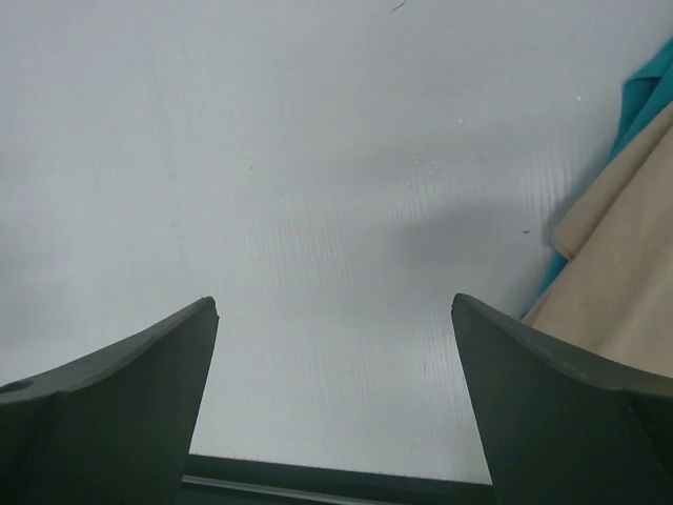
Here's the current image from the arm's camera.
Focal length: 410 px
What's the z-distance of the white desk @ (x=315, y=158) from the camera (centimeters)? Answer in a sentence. From where the picture was taken, the white desk @ (x=315, y=158) is about 33.4 centimeters away.
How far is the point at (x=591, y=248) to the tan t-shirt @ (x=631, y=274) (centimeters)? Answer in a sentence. The actual distance between the point at (x=591, y=248) and the tan t-shirt @ (x=631, y=274) is close to 2.5 centimeters.
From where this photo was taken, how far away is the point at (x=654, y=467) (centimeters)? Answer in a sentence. The point at (x=654, y=467) has a depth from the camera of 5.7 centimeters.
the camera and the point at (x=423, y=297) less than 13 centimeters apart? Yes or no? no
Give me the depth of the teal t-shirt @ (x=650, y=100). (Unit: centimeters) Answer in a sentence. From the lens, the teal t-shirt @ (x=650, y=100) is about 23.4 centimeters away.
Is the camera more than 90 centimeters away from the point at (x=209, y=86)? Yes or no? no
